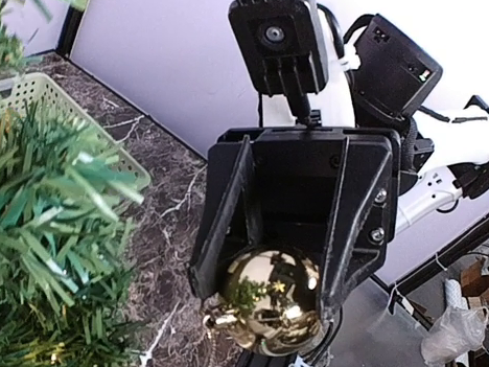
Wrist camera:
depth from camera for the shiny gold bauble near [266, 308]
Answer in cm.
Around 13.1cm
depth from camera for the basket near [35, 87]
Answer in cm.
Around 53.6cm
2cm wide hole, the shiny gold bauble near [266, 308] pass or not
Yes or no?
No
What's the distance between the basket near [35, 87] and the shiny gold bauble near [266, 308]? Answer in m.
Around 0.585m
